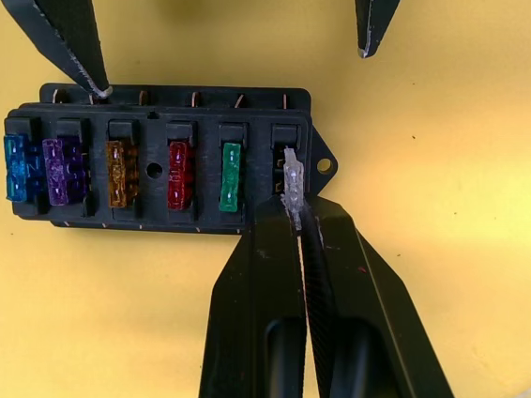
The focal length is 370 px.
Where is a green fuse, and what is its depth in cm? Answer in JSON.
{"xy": [230, 178], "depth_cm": 11.2}
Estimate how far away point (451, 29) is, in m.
0.123
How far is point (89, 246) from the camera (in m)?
0.143
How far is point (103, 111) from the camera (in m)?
0.116
